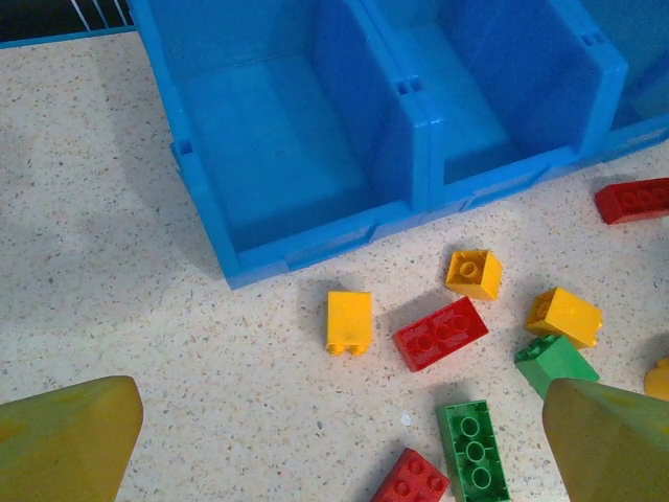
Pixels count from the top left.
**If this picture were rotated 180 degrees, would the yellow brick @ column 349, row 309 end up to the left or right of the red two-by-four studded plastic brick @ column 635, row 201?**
right

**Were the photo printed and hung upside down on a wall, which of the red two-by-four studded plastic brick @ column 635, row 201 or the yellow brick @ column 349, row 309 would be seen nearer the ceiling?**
the yellow brick

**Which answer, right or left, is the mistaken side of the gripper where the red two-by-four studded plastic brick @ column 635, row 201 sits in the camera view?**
left

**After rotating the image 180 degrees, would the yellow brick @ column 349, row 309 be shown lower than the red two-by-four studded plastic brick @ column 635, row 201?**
no

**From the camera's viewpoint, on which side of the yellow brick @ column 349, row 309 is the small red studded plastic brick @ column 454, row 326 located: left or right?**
right

